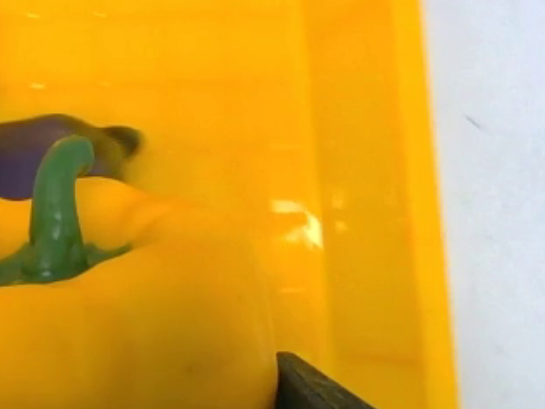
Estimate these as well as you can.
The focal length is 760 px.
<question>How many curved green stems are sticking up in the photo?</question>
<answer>There is one curved green stem.</answer>
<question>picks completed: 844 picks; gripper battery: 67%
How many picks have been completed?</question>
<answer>844 picks have been completed.</answer>
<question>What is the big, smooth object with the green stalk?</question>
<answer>It is a yellow bell pepper, possibly a toy one.</answer>
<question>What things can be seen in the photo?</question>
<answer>There is a yellow bell pepper, a purple item with a dark green end, a yellow tray, a white surface and a dark object at the bottom edge.</answer>
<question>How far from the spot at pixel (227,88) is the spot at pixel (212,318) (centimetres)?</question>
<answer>Close to 20.8 centimetres.</answer>
